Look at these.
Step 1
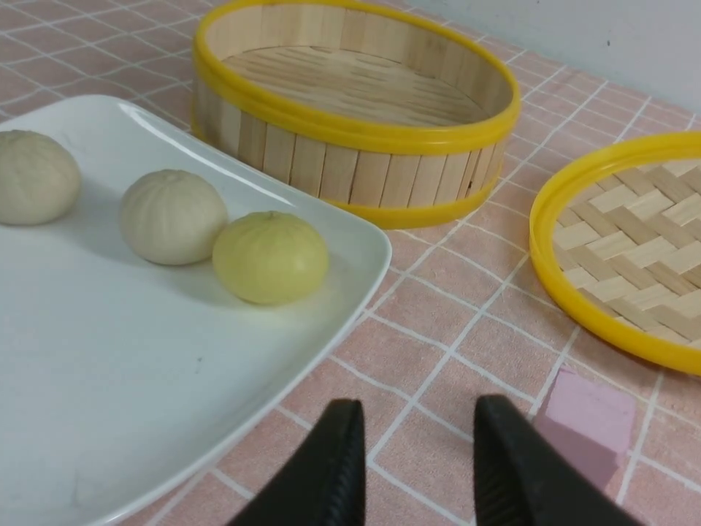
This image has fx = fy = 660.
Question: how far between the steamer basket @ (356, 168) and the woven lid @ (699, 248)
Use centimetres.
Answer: 22.1

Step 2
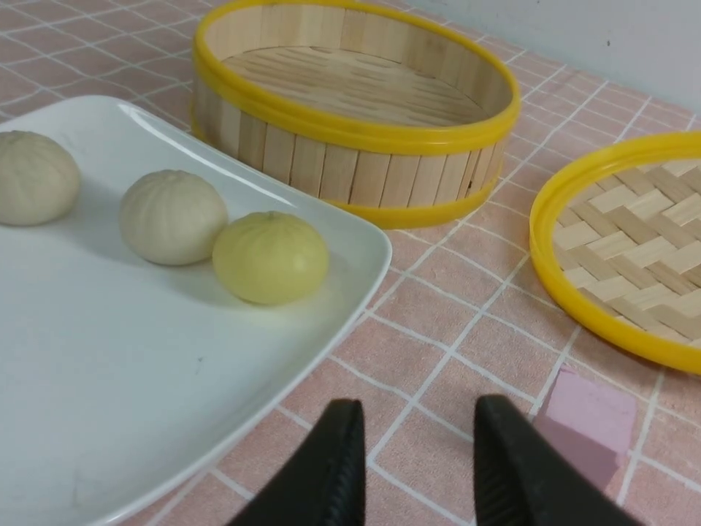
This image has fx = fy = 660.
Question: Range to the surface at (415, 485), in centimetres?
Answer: 26.7

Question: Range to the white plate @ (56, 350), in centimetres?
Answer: 29.7

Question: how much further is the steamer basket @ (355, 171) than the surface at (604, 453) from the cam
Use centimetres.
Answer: 13.8

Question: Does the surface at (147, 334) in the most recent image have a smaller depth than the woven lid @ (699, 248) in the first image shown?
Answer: Yes

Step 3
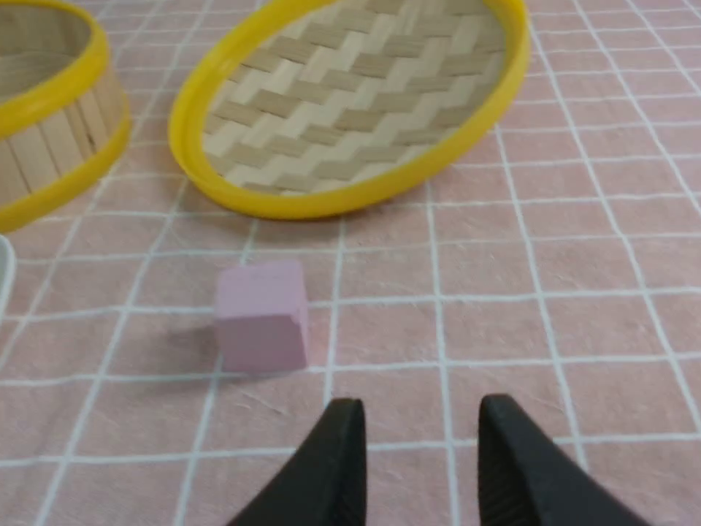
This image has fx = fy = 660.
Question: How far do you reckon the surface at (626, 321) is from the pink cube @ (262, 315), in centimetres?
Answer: 15.3

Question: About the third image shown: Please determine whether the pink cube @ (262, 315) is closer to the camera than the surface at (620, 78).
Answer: Yes

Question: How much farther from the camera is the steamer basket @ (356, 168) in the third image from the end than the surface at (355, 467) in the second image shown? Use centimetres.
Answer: 29.0

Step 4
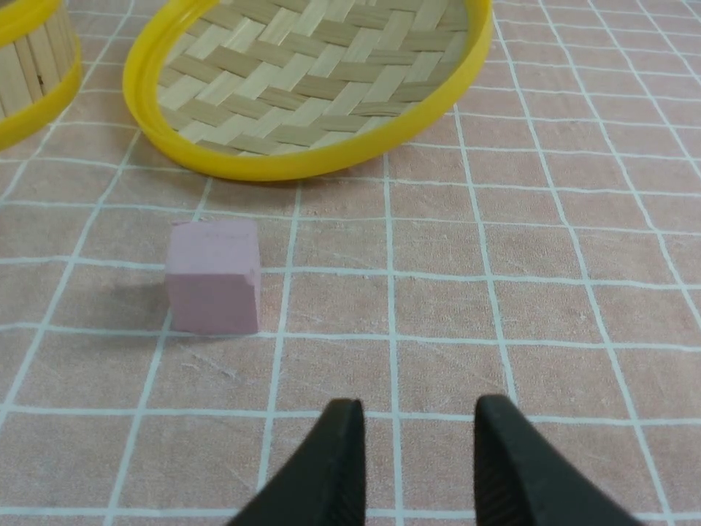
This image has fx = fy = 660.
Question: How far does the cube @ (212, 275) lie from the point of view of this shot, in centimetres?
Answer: 25.8

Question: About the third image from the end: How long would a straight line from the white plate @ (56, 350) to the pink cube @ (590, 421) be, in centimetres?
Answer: 22.8

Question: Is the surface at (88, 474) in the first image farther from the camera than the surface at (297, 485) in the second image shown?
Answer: Yes

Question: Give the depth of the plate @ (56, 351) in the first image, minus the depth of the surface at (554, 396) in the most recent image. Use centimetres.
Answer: 4.0

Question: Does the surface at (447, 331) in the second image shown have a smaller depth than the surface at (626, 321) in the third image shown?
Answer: No

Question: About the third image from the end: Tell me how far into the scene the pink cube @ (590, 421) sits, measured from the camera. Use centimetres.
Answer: 26.0

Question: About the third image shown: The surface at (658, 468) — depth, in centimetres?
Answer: 22.4

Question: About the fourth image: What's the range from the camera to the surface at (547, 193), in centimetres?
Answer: 35.7

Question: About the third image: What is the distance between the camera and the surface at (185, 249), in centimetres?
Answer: 34.9

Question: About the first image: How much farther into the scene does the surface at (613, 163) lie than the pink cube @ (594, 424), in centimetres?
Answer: 20.5

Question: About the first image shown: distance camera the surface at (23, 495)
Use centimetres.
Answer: 24.1

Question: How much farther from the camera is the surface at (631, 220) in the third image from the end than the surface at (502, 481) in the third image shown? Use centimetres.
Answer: 33.7

